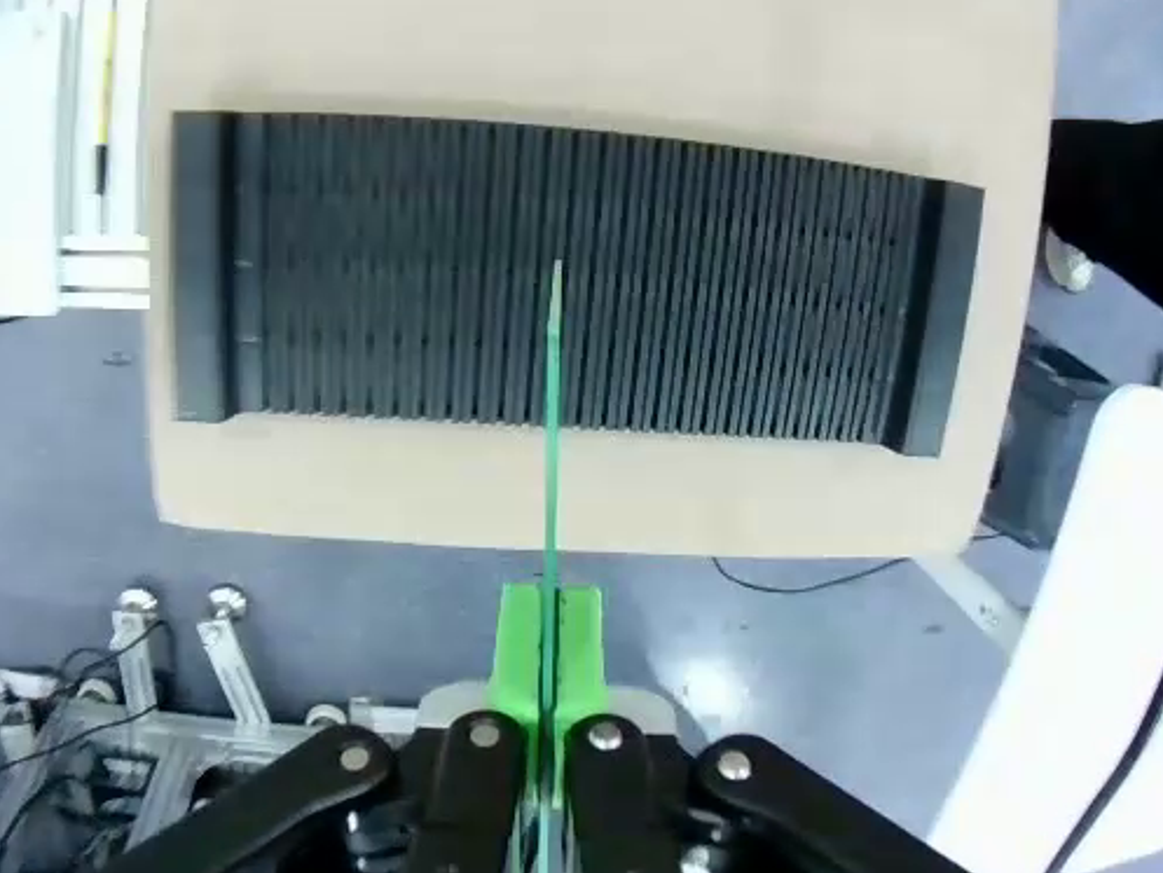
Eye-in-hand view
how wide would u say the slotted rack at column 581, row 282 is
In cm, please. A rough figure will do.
18
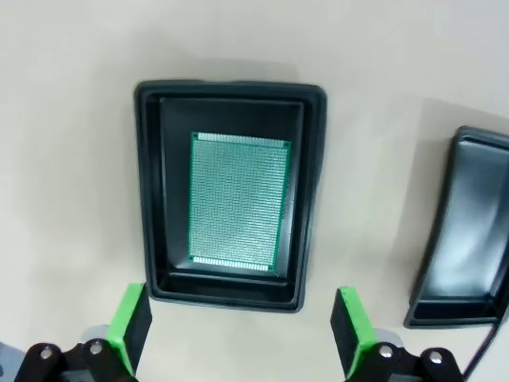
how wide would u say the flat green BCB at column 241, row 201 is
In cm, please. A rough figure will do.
8
